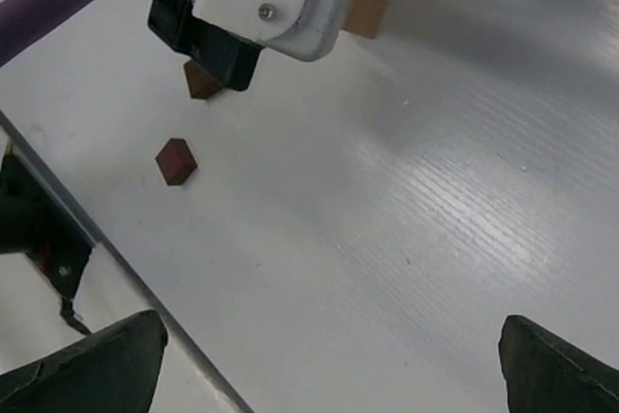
The left-right offset of the small dark reddish-brown wood block at (176, 160) with respect to the end effector is 14.3 centimeters to the left.
The fingertips would draw even with the small dark reddish-brown wood block at (176, 160) after a forward move of 29.3 centimeters.
